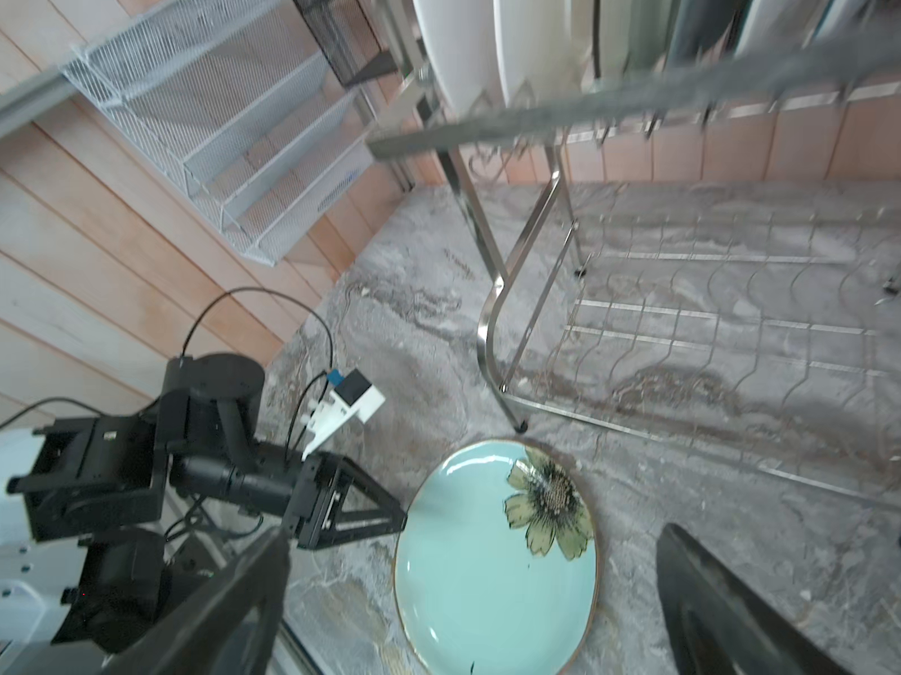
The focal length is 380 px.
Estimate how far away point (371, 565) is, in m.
0.41
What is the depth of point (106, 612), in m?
0.33
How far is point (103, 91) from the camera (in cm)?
48.2
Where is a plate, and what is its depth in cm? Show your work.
Position in the image: (494, 574)
Endpoints: (394, 556), (600, 556)
Size in the image = 600 - 394 = 206 px
Actual size ~ 20.5 cm
Depth = focal length * actual size / size in the image = 380 * 20.5 / 206 = 37.8 cm
